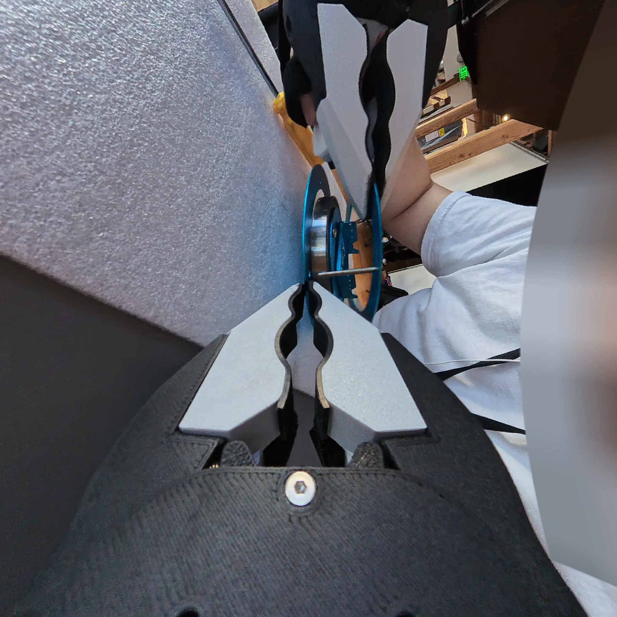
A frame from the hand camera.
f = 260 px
Judge whether the blue metal assembly located at (344, 240) lies more than 80 mm away from the camera. Yes
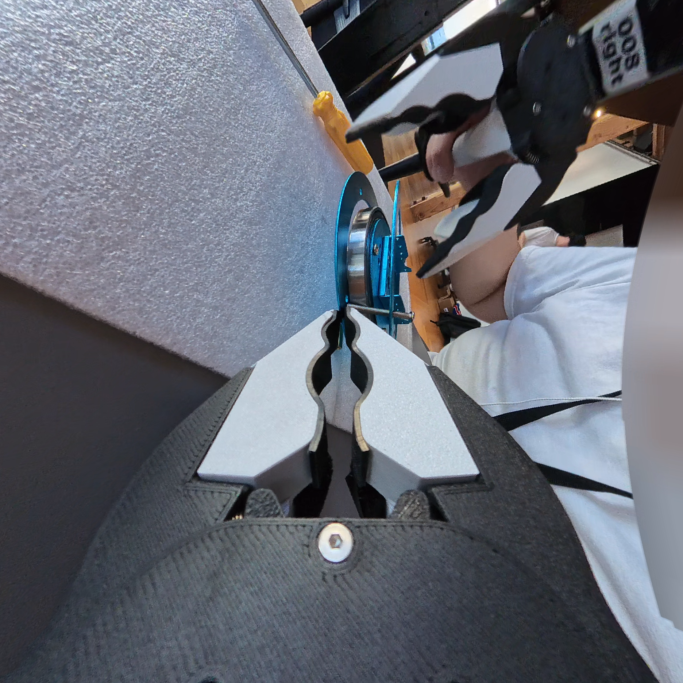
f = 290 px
Judge whether the long screw located at (379, 311) lies more than 400 mm away from the camera. No
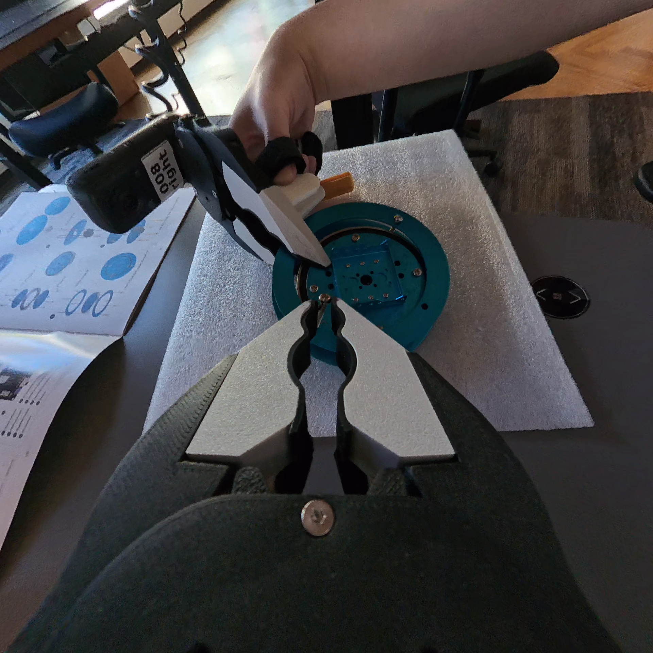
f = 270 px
Judge whether the white foam mat located at (477, 219) lies more than 500 mm away from the camera. No
